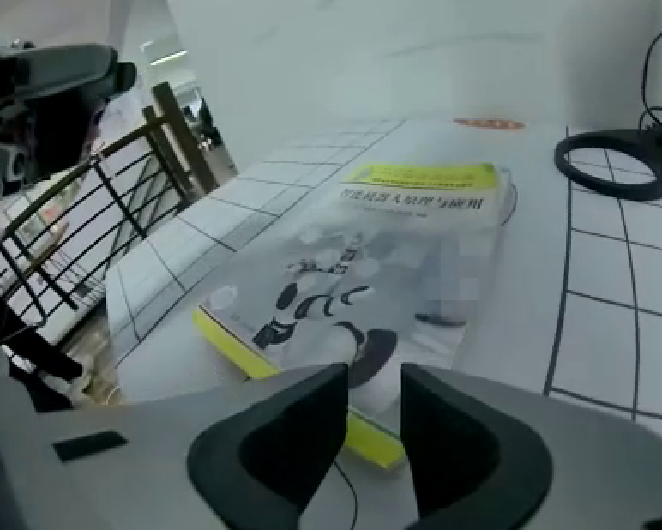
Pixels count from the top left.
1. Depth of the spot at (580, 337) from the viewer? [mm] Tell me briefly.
Measured from the camera, the spot at (580, 337) is 108 mm away.
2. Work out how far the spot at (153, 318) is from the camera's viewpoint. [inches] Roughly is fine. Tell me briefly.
The depth of the spot at (153, 318) is 10 in.
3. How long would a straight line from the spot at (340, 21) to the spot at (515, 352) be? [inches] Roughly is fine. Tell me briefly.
Between the spot at (340, 21) and the spot at (515, 352), the distance is 26 in.
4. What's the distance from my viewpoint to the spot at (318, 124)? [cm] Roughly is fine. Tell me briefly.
In camera coordinates, the spot at (318, 124) has a depth of 69 cm.
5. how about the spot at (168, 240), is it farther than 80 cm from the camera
no
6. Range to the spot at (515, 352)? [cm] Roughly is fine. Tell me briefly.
In camera coordinates, the spot at (515, 352) has a depth of 12 cm.
